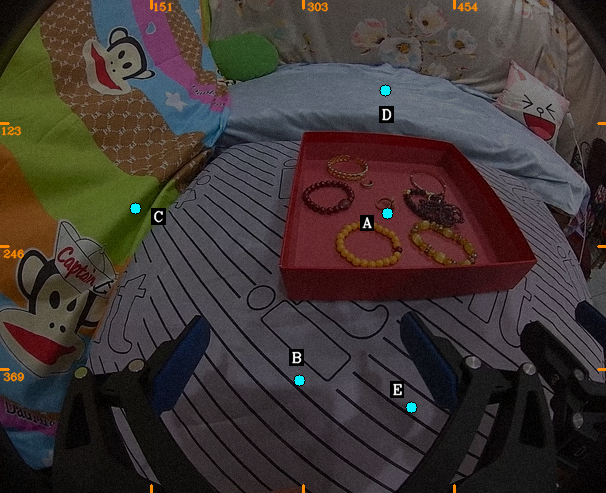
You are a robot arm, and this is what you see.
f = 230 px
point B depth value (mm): 153
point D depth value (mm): 571
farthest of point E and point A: point A
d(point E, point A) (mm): 205
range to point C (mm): 275
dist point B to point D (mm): 761
